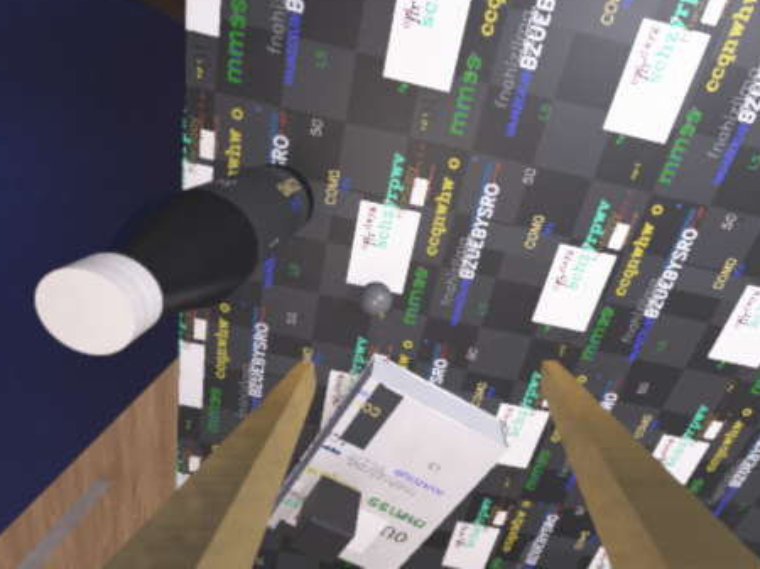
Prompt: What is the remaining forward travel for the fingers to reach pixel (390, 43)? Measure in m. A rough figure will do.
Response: About 0.17 m.

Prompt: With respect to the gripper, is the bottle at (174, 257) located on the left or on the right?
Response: Left.

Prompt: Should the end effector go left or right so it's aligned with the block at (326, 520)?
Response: Left.

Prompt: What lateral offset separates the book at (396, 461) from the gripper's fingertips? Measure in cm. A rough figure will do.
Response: Left: 2 cm.

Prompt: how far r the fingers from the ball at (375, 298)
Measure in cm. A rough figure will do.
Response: About 16 cm.

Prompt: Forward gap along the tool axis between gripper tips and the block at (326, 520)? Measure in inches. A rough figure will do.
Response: About 5 in.

